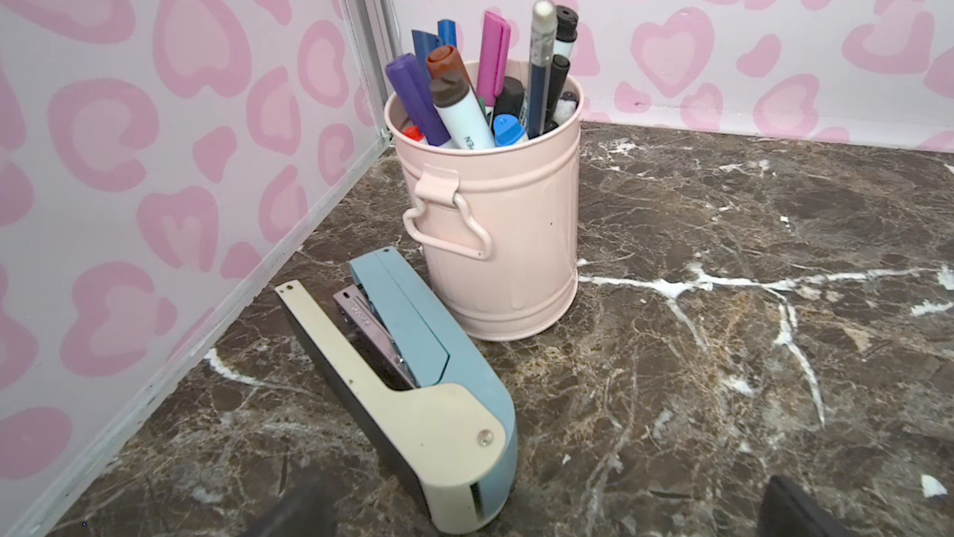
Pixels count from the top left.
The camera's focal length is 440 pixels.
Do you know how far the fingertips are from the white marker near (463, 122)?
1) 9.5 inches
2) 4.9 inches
2
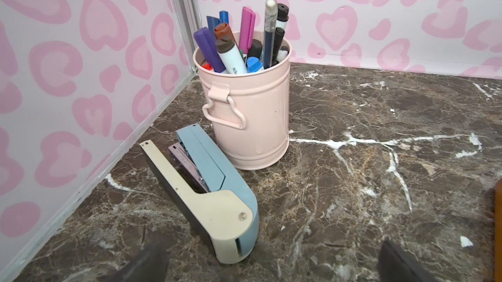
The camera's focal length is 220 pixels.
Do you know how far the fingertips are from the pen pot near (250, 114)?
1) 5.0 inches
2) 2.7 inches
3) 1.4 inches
1
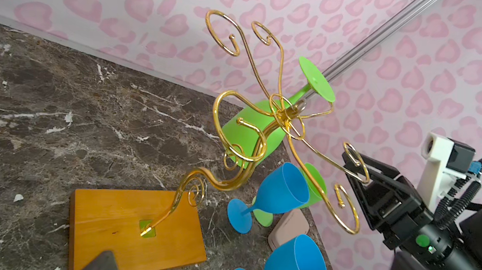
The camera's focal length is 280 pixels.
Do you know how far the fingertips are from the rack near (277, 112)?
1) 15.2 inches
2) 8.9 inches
2
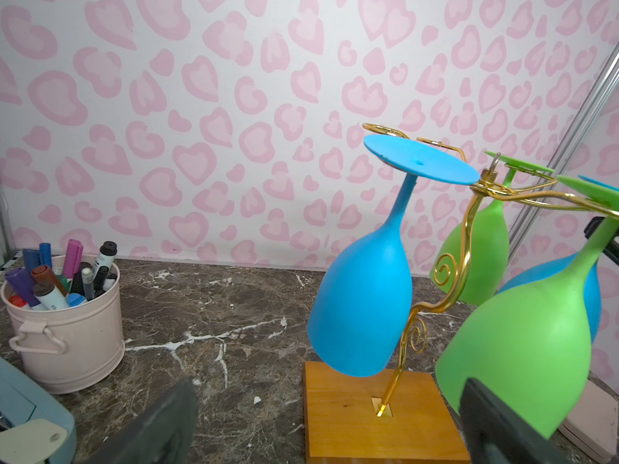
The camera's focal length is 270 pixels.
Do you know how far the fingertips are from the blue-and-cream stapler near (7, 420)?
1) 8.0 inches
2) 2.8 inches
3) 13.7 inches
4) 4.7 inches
3
